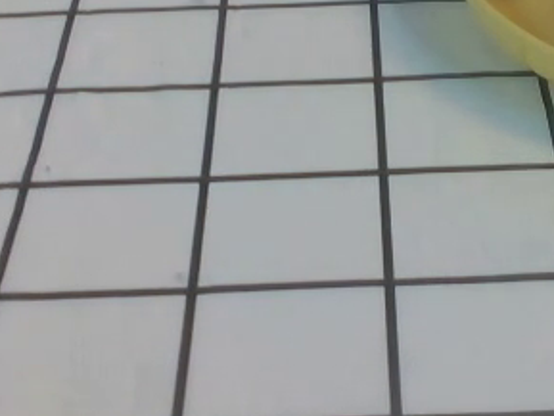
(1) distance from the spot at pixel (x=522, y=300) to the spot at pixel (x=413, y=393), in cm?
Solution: 3.8
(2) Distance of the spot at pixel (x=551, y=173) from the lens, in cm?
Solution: 30.5
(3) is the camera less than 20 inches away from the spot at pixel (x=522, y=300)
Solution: yes
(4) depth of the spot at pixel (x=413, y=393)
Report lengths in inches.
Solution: 10.2
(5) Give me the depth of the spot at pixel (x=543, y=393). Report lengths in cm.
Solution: 25.6
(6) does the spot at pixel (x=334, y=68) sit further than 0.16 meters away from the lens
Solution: yes
